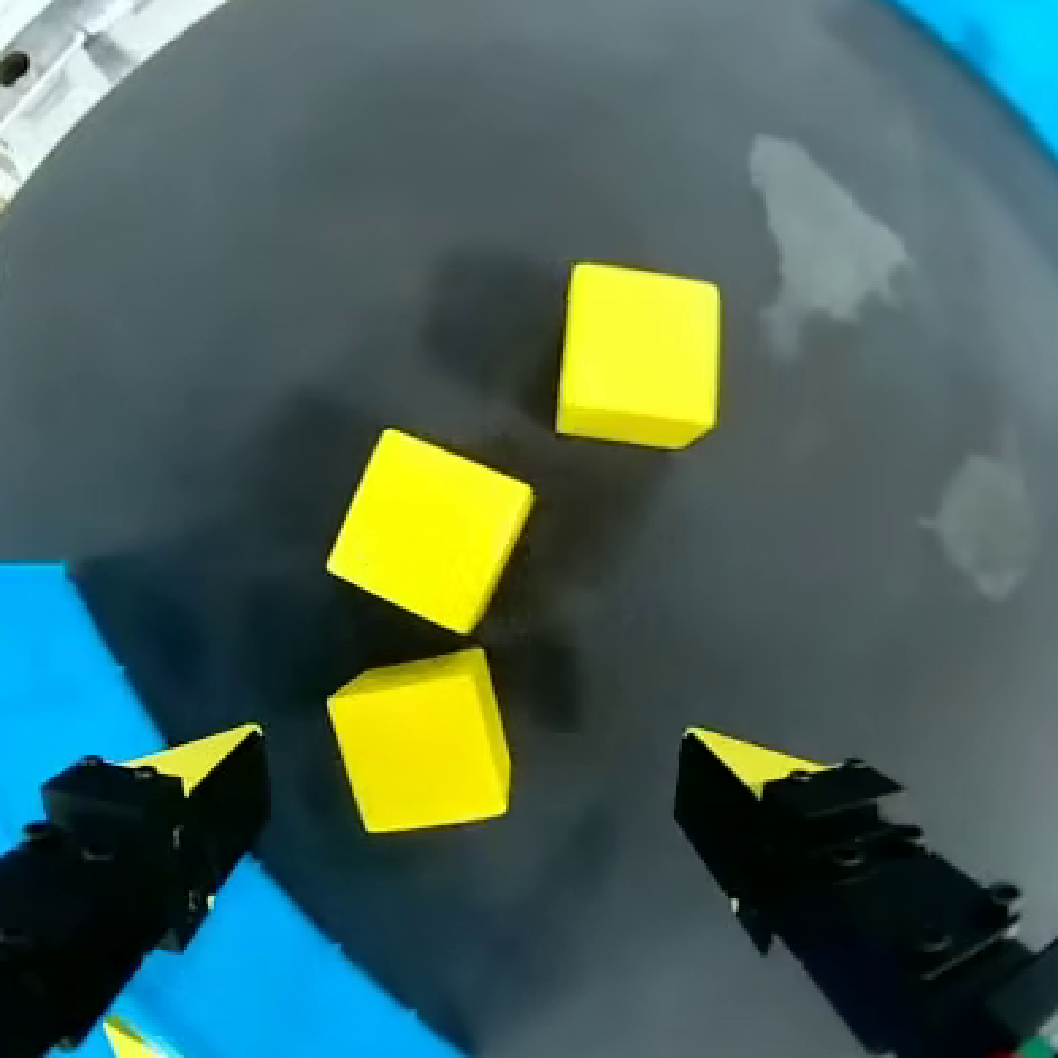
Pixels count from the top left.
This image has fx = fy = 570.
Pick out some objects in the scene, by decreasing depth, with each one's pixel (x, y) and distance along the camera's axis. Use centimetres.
1. yellow cube: [428, 531], 10.6 cm
2. yellow cube: [423, 745], 10.6 cm
3. yellow cube: [642, 347], 10.2 cm

